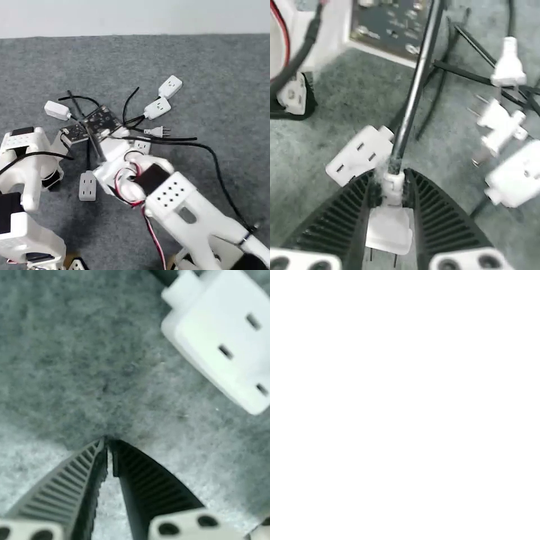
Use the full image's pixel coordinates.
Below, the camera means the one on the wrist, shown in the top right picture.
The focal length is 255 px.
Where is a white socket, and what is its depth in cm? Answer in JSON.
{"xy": [359, 156], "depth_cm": 20.0}
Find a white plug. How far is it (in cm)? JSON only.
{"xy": [389, 225], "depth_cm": 12.7}
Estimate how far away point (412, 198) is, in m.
0.115
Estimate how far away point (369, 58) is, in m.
0.251
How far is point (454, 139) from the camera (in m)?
0.217
